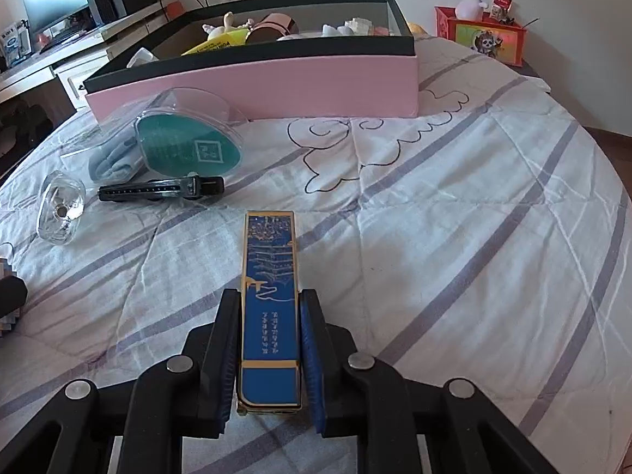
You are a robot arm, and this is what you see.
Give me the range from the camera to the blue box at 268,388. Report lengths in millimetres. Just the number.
85

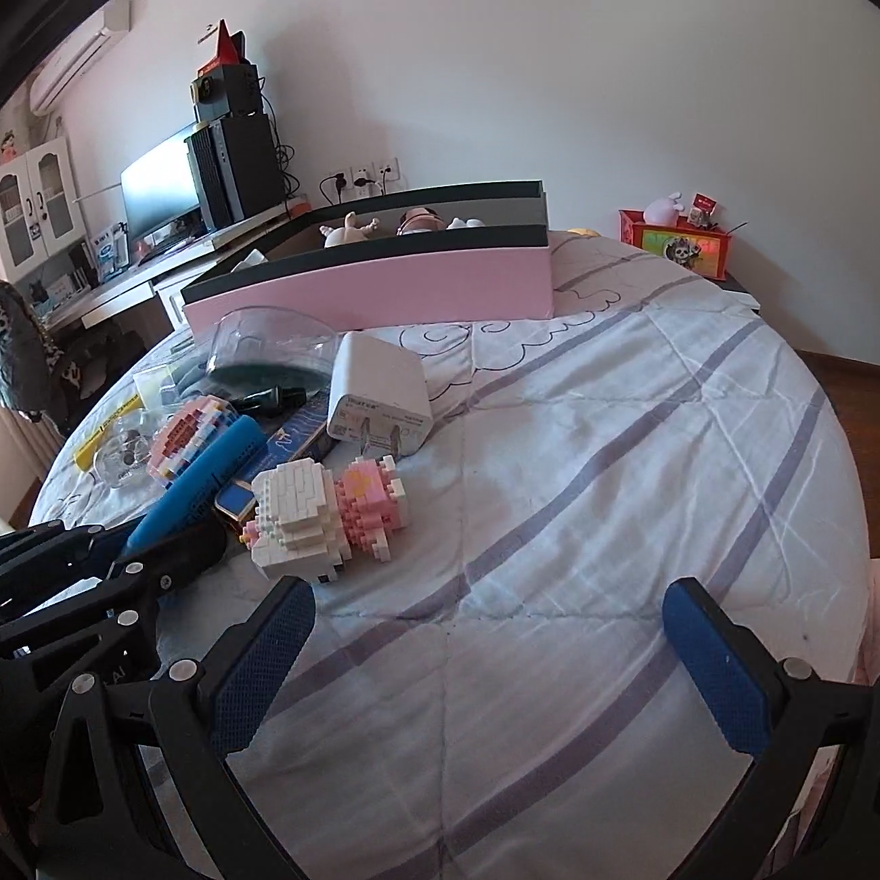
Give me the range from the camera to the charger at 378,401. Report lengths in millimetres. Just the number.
153

